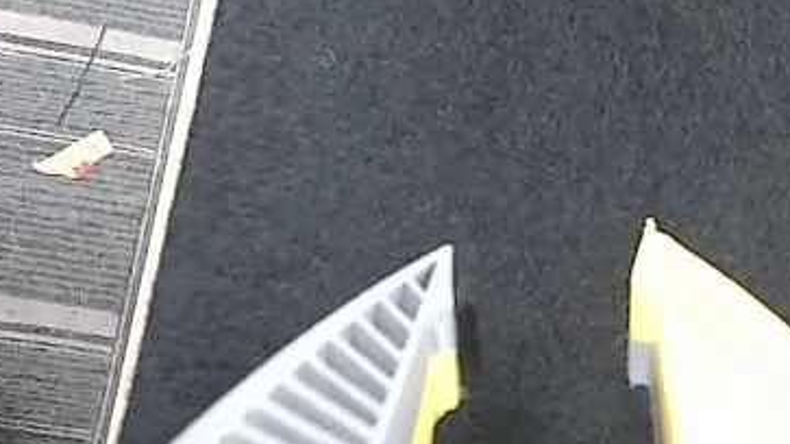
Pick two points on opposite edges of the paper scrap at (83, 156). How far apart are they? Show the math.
Physical size: about 6.1 cm
Endpoints: (47, 175), (110, 142)
Size in the image = sqrt((110 - 47)^2 + (175 - 142)^2) = 71 px
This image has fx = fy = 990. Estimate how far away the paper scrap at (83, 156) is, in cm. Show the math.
Distance from the camera = focal length * physical size / size in the image = 990 * 6.1 / 71 = 85.1 cm
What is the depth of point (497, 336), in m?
0.168
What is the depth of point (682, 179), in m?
0.175
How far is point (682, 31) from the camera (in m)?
0.178
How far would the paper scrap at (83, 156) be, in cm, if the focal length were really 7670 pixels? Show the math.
Distance from the camera = focal length * physical size / size in the image = 7670 * 6.1 / 71 = 659.0 cm
